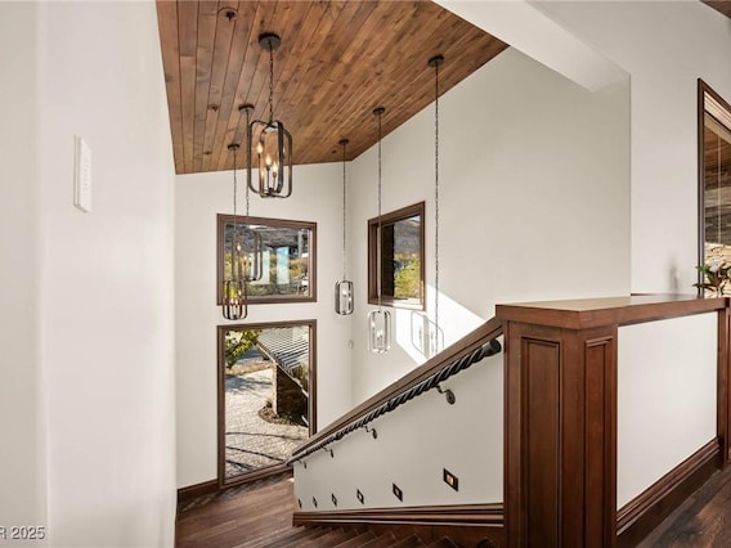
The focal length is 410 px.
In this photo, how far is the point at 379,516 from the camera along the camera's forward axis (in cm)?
265

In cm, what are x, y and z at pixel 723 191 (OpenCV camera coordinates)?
(364, -85, 397)

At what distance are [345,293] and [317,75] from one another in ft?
9.23

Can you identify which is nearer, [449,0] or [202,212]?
[449,0]

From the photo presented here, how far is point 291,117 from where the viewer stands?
152 inches

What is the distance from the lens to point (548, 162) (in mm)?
2914

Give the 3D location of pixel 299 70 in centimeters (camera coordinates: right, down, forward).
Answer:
(-47, -147, 295)

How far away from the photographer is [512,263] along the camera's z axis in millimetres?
3292

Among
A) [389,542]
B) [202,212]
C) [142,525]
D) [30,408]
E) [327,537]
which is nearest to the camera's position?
[30,408]

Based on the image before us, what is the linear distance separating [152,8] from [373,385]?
4.80 meters

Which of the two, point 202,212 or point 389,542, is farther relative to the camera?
point 202,212

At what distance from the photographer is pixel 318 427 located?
5987mm

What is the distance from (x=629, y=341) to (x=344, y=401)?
17.3 ft

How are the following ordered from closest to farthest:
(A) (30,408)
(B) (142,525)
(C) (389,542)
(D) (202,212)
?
(A) (30,408) → (B) (142,525) → (C) (389,542) → (D) (202,212)

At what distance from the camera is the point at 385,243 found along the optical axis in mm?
5485

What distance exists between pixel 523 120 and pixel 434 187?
1297 millimetres

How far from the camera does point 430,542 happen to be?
207 centimetres

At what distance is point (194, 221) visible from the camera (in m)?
5.18

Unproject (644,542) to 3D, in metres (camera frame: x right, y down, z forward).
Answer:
(0.99, 0.95, 1.40)

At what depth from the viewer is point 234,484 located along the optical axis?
550 cm

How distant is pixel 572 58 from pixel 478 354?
167cm

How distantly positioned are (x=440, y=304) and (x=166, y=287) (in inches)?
101
